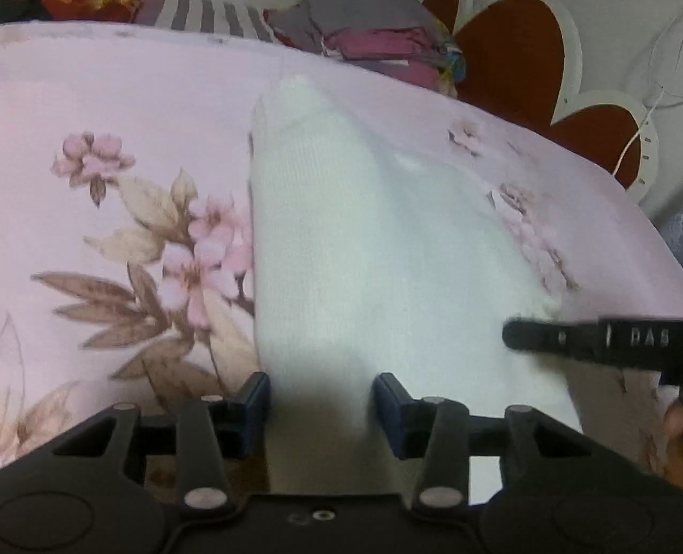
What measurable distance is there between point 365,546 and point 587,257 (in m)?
0.47

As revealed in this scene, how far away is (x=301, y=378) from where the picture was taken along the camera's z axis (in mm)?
140

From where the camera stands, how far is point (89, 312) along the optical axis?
0.452 feet

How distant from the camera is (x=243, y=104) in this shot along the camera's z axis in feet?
0.94

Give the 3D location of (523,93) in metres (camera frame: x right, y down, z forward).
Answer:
(0.635, -0.639, 1.170)

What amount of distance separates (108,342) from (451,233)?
18.8 cm

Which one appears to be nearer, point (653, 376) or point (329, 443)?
point (329, 443)

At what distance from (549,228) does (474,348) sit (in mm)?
287

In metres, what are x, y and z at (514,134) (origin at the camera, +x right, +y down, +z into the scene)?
(0.286, -0.236, 0.583)

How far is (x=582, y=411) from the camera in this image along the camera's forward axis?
24.1 cm

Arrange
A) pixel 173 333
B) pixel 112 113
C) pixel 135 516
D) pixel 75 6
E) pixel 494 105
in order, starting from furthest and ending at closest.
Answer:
pixel 494 105 > pixel 75 6 > pixel 112 113 > pixel 173 333 > pixel 135 516

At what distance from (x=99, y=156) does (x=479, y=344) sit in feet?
0.77

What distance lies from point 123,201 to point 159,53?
0.21m

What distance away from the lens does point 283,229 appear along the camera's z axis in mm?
173

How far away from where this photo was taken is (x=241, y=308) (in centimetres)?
17.4

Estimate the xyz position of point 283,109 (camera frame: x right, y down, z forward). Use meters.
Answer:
(-0.033, -0.097, 0.215)

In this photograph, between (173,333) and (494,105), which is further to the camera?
(494,105)

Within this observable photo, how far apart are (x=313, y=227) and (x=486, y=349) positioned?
109 mm

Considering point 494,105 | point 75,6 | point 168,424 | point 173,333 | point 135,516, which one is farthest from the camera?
point 494,105

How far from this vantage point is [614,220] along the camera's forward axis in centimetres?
57.5

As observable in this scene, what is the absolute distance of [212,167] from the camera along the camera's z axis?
0.23 metres

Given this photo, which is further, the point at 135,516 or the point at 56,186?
the point at 56,186

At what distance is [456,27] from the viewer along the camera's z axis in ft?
4.64
